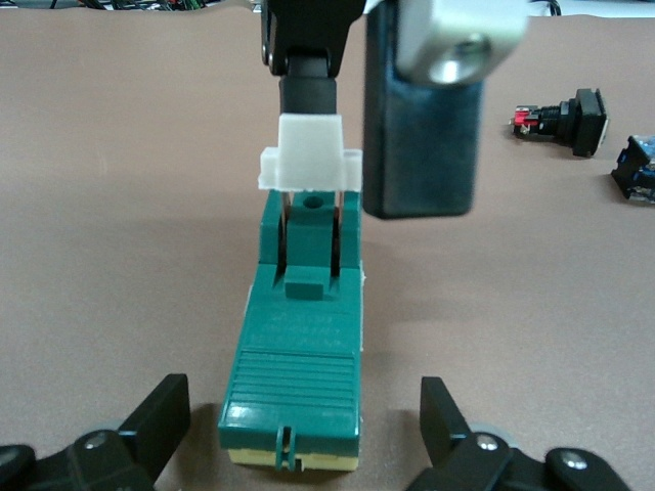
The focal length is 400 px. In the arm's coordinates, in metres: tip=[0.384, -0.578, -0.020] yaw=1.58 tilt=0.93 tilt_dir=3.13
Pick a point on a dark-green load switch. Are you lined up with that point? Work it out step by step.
Dark-green load switch: at (299, 353)
Going straight down, the gripper lands at: (305, 399)
Error right in the picture ≈ -0.001 m
Error up in the picture ≈ -0.004 m
Picture right, in the arm's axes = (cos(yaw), sin(yaw)) = (cos(1.58), sin(1.58)) = (-0.009, 1.000)
Picture up, in the arm's axes = (-sin(yaw), cos(yaw)) = (-1.000, -0.009)
Move = error right × picture right + error up × picture up = -0.001 × (-0.009, 1.000) + (-0.004) × (-1.000, -0.009) = (0.004, -0.001) m
Target = tip + move = (0.384, -0.578) + (0.004, -0.001) = (0.388, -0.579) m
Distance to move = √(0.004² + (-0.001)²) = 0.004 m
Lined up (within 0.02 m)? 0.004 < 0.02, so yes
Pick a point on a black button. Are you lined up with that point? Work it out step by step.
Black button: at (562, 115)
Going straight down, the gripper lands at: (305, 399)
Error right in the picture ≈ 0.188 m
Error up in the picture ≈ 0.208 m
Picture right, in the arm's axes = (cos(yaw), sin(yaw)) = (cos(1.58), sin(1.58)) = (-0.009, 1.000)
Picture up, in the arm's axes = (-sin(yaw), cos(yaw)) = (-1.000, -0.009)
Move = error right × picture right + error up × picture up = 0.188 × (-0.009, 1.000) + 0.208 × (-1.000, -0.009) = (-0.210, 0.186) m
Target = tip + move = (0.384, -0.578) + (-0.210, 0.186) = (0.174, -0.392) m
Distance to move = √((-0.210)² + 0.186²) = 0.281 m
Lined up (within 0.02 m)? 0.281 ≥ 0.02, so no
